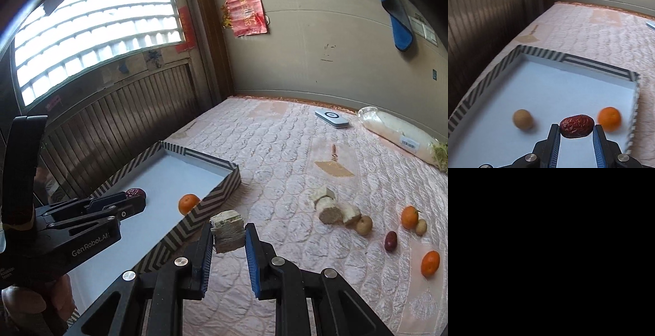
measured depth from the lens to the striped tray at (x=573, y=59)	25.0 cm
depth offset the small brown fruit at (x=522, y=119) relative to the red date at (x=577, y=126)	7.0 cm
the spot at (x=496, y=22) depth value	46.7 cm
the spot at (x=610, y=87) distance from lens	23.8 cm
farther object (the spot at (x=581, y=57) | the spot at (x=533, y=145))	The spot at (x=581, y=57)
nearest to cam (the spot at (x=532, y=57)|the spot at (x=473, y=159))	The spot at (x=473, y=159)
